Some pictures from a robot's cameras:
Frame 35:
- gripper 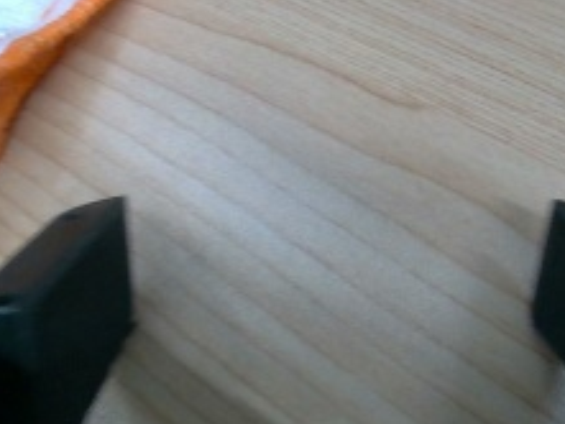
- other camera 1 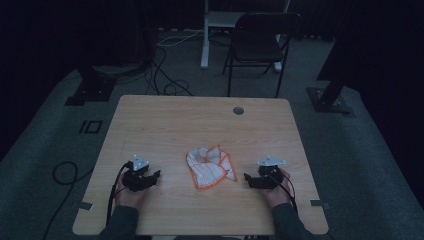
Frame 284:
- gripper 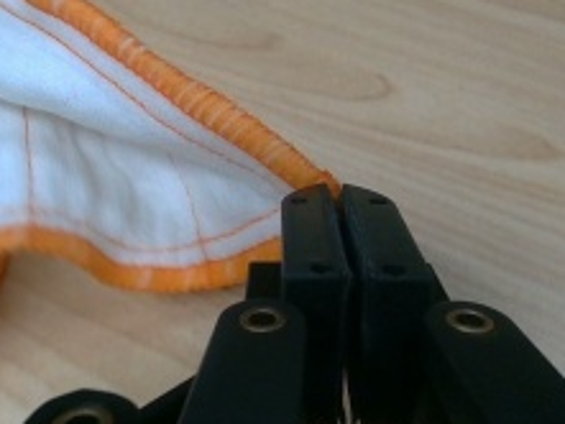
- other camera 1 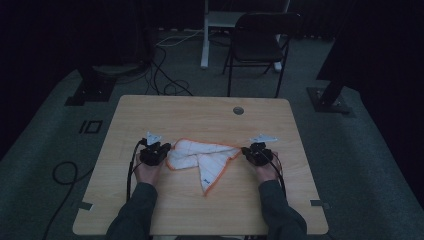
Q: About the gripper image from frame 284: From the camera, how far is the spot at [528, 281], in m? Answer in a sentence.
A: The camera is separated from the spot at [528, 281] by 0.136m.
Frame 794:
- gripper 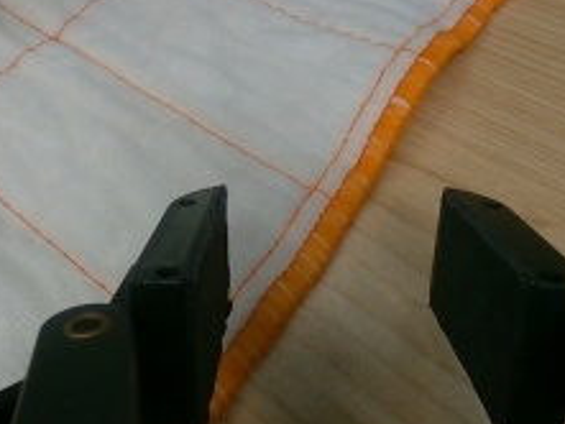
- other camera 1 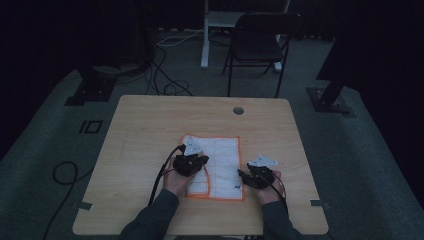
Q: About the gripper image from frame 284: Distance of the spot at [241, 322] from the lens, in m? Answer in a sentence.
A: The camera is separated from the spot at [241, 322] by 0.071m.
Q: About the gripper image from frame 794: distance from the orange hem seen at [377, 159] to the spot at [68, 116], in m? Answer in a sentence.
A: The segment joining the orange hem seen at [377, 159] and the spot at [68, 116] has a length of 0.080m.
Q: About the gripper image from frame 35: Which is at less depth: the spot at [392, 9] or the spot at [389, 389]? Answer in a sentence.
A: The nearer to the camera, of the spot at [392, 9] and the spot at [389, 389], is the spot at [389, 389].
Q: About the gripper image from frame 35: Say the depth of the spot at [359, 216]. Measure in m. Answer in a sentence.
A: The camera's distance to the spot at [359, 216] comes out to 0.112m.
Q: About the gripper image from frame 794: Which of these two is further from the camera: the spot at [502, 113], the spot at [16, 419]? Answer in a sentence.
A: From the camera's viewpoint, the farther of the spot at [502, 113] and the spot at [16, 419] is the spot at [502, 113].
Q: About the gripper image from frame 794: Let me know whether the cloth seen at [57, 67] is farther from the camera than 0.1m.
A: yes
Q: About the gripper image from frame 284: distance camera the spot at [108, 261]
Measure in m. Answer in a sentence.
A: Along the camera's viewing axis, the spot at [108, 261] is 0.127m out.
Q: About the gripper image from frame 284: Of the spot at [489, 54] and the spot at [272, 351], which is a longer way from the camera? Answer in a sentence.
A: From the camera's viewpoint, the farther of the spot at [489, 54] and the spot at [272, 351] is the spot at [489, 54].
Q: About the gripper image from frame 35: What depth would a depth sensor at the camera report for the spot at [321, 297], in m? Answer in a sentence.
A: As far as I can tell, the spot at [321, 297] is 0.104m from the camera.
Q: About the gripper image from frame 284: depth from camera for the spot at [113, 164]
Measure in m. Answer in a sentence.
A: The photo places the spot at [113, 164] at a depth of 0.137m.
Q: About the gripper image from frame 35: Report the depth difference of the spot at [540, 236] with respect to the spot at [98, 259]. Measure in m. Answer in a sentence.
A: Relative to the camera, the spot at [540, 236] is deeper than the spot at [98, 259] by 0.032m.
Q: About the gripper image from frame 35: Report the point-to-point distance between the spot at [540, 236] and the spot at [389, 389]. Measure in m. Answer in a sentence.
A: Measured in 3D, the distance from the spot at [540, 236] to the spot at [389, 389] is 0.043m.
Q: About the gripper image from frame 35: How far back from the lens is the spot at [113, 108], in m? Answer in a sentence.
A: The camera sees the spot at [113, 108] at a depth of 0.124m.
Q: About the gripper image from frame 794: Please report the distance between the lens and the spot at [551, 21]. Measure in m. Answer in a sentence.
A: The spot at [551, 21] appears at a camera distance of 0.164m.
